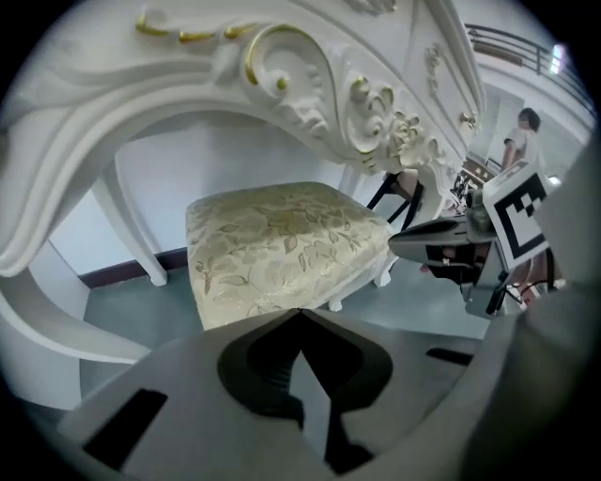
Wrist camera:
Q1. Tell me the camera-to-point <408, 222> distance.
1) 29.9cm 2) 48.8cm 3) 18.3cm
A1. 2) 48.8cm

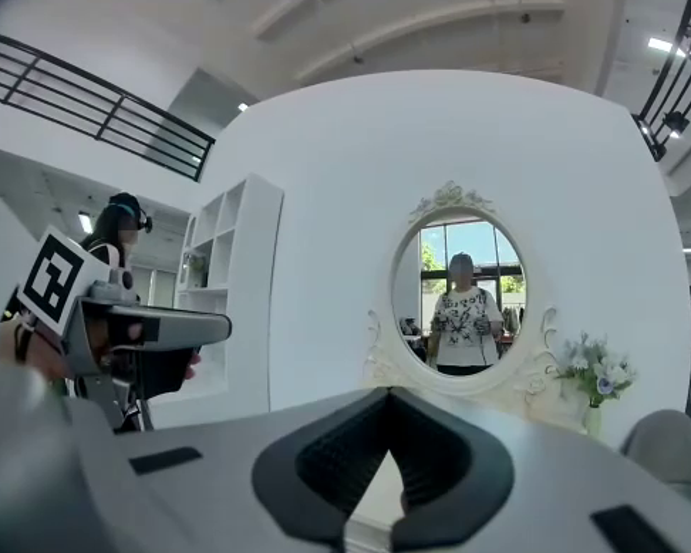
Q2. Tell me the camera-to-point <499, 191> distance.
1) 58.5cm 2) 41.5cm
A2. 1) 58.5cm

